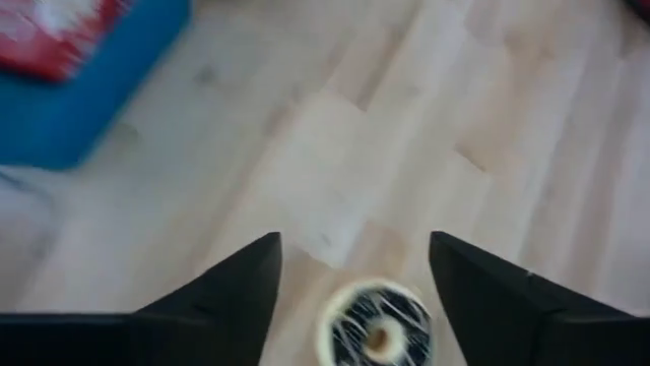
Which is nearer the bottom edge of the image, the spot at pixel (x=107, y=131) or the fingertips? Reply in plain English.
The fingertips are closer to the bottom edge than the spot at pixel (x=107, y=131).
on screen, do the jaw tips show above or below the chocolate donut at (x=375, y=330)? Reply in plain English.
The jaw tips appear above the chocolate donut at (x=375, y=330) in the photo.
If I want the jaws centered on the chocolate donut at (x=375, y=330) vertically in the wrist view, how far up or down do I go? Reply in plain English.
The up/down offset of the chocolate donut at (x=375, y=330) from the tool axis, in the gripper's frame, is 0.114 m down.
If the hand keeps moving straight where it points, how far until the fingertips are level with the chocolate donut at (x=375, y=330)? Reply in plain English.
The gripper's remaining advance to be level with the chocolate donut at (x=375, y=330) is 0.080 m.
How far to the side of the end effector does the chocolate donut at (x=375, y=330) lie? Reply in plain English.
The TCP must translate sideways to align with the chocolate donut at (x=375, y=330), by 0.022 m to the right.
